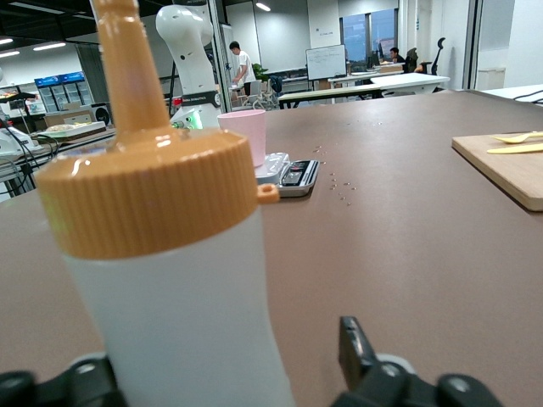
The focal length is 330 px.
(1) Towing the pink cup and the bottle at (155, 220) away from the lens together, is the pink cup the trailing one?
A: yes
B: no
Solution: B
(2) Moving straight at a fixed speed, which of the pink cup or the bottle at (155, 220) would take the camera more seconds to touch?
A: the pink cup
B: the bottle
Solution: A
